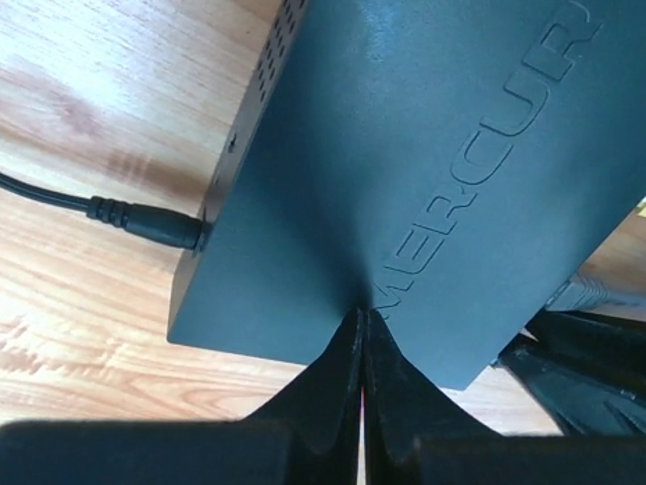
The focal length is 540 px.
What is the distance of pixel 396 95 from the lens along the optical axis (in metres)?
0.108

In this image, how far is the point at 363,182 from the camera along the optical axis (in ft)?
0.395

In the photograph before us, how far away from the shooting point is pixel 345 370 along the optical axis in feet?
0.327

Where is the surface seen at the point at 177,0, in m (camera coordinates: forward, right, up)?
(0.116, -0.030, 0.051)

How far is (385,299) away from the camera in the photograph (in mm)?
145

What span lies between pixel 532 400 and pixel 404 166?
17.2 cm

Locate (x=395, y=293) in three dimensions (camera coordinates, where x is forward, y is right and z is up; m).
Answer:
(0.144, 0.019, -0.014)

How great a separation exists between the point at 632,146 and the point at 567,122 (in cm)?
1.9

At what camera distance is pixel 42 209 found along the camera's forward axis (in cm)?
14.5

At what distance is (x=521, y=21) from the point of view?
10.0cm

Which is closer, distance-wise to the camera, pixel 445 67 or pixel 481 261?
pixel 445 67

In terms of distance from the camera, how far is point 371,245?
132 mm

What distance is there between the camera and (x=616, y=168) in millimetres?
123

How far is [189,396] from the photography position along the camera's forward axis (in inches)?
8.06

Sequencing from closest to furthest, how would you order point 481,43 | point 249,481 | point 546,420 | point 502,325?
point 249,481 → point 481,43 → point 502,325 → point 546,420

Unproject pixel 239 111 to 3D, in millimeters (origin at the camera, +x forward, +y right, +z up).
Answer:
(129, -19, 31)

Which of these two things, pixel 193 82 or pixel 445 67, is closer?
pixel 445 67

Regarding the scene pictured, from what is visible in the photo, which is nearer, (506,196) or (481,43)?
(481,43)

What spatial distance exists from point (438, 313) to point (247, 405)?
9.8 cm

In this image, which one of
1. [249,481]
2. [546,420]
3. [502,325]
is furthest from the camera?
[546,420]

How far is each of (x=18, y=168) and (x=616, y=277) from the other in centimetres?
19.2

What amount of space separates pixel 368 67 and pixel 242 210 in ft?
0.138

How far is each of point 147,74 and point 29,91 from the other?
1.02 inches
